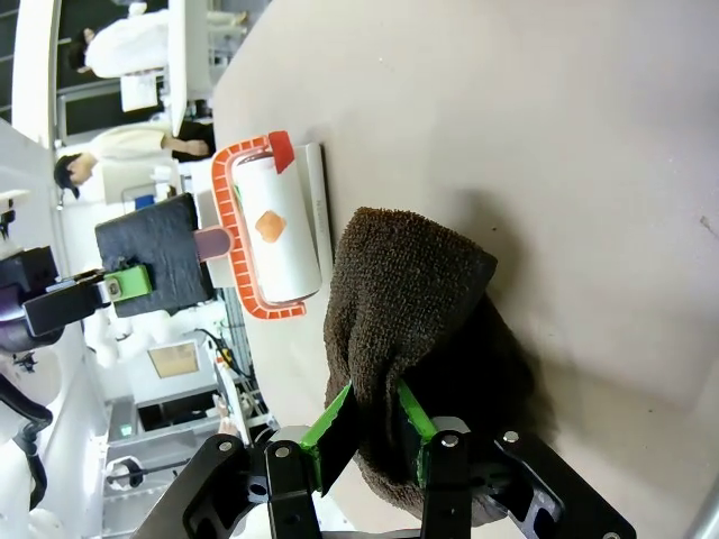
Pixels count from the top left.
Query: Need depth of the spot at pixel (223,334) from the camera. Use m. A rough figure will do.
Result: 2.02 m
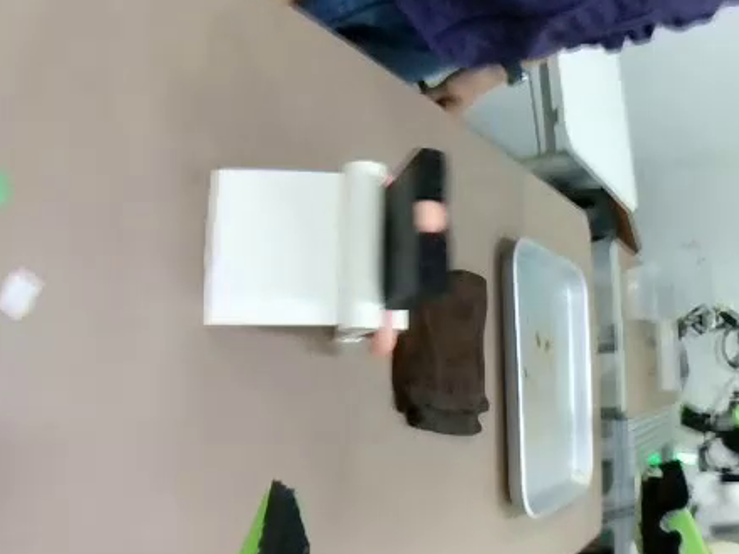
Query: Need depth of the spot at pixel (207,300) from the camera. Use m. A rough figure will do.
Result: 0.38 m
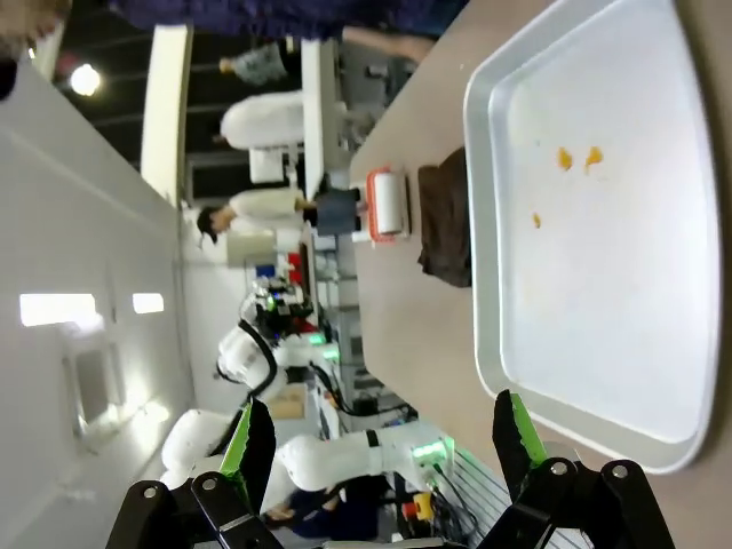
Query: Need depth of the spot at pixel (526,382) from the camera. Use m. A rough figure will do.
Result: 0.41 m
